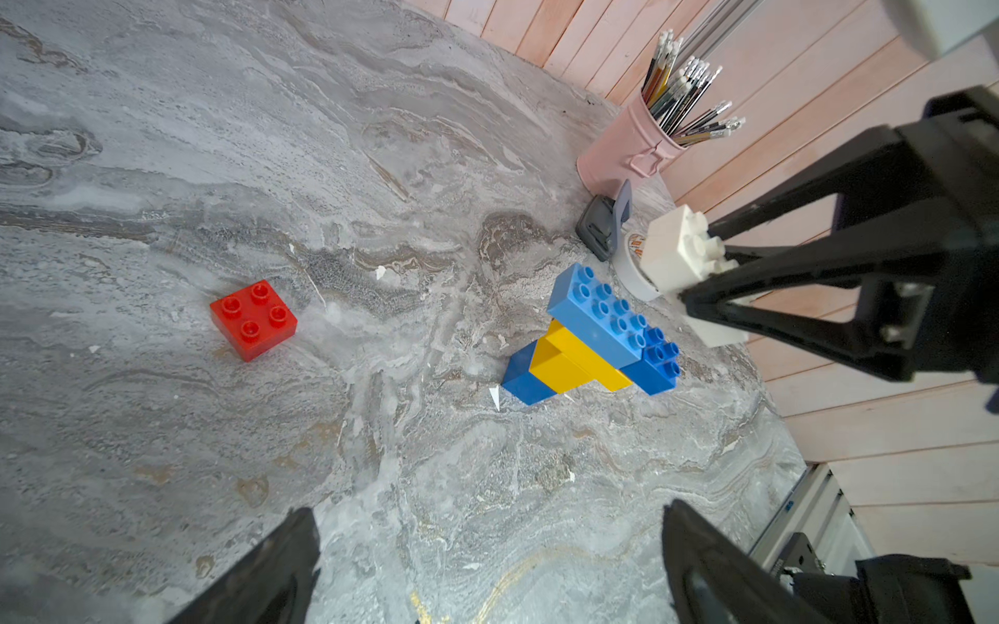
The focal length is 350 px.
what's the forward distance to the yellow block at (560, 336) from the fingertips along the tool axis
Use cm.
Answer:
13.3 cm.
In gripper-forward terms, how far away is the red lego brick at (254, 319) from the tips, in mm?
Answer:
115 mm.
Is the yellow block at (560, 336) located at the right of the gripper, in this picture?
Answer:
Yes.
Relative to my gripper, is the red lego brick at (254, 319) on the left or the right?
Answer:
Left.
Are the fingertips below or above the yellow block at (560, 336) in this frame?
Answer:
Below.
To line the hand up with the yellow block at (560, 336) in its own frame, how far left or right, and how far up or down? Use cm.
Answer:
Right 4.5 cm, down 2.3 cm.
